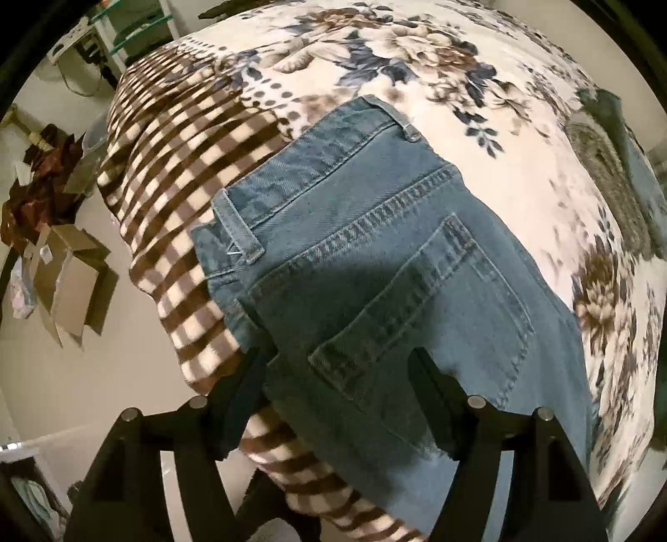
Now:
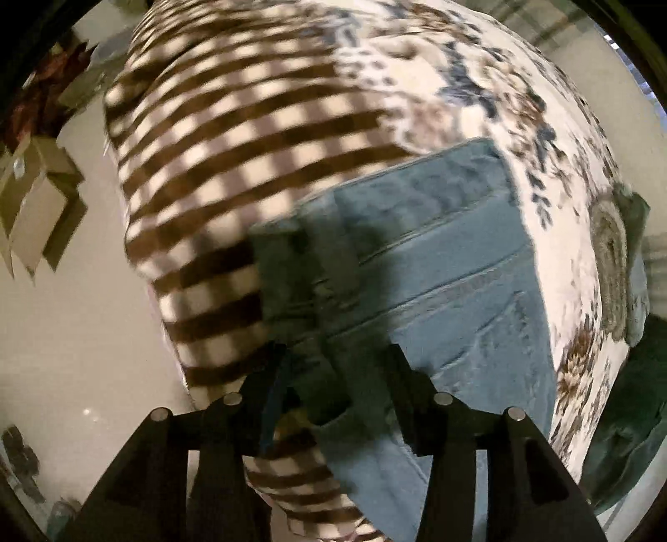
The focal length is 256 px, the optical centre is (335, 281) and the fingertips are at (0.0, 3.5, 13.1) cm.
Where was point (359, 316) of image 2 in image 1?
[264, 268]
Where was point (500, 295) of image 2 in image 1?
[420, 222]
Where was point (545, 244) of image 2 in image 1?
[499, 171]
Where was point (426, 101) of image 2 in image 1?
[322, 95]
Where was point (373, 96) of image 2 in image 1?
[271, 111]
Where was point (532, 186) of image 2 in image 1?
[467, 122]
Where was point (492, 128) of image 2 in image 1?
[402, 89]
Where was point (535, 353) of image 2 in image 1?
[502, 276]
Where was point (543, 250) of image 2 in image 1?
[497, 177]
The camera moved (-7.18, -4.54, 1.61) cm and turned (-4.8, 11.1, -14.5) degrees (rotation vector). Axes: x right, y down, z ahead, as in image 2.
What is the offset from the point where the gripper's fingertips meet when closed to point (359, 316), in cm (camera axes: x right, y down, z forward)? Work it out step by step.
In image 1: (264, 268)
Lens distortion: small
Without the rotation = (264, 268) rotated by (4.8, -11.1, 14.5) degrees = (215, 219)
Disparity in x = 215 − 359 = -144 px
Pixels from centre = 215 − 335 = -120 px
Depth = (focal length × move right − pixels from centre × move ahead) / disparity = (256 × (-7.18) − (-120) × 1.61) / (-144) = (-1838.08 − (-193.2)) / (-144) = -1644.88 / (-144) = 11.4 cm
Right of the camera = (x − centre x) × depth / focal length = (359 − 335) × 11.4 / 256 = 1.1 cm
Down from the camera = (y − centre y) × depth / focal length = (316 − 281) × 11.4 / 256 = 1.6 cm
Offset = (right, down, depth) − fingertips = (1.1, 1.6, 11.4) − (0.0, 3.5, 13.1) = (1.1, -1.9, -1.7) cm
Between the fingers? no
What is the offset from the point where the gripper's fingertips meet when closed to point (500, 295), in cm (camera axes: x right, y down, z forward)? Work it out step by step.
In image 1: (420, 222)
Lens distortion: too large to triangulate
Depth ≈ 13.6 cm
Right of the camera ≈ 10.4 cm
Down from the camera ≈ 0.9 cm
Offset = (right, down, depth) − fingertips = (10.4, 0.9, 13.6) − (0.0, 3.5, 13.1) = (10.4, -2.6, 0.5) cm
Between the fingers? no
